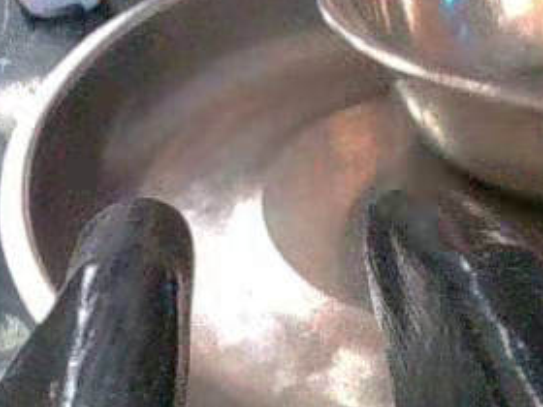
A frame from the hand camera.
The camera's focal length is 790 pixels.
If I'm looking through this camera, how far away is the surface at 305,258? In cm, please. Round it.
18 centimeters

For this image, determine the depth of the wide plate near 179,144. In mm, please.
205 millimeters

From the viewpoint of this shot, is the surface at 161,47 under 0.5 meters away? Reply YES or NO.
YES

